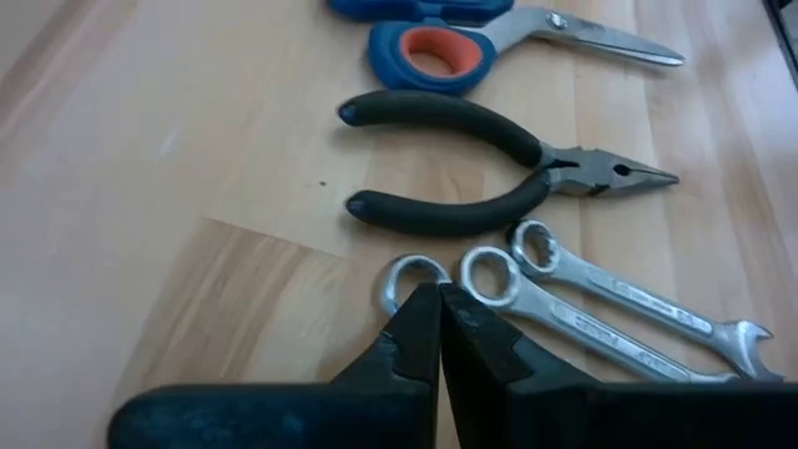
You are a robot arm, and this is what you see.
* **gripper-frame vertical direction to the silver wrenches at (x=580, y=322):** Down.
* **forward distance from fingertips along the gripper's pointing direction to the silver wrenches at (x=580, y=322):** 22 mm.
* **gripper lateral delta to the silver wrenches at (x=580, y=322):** Right by 51 mm.
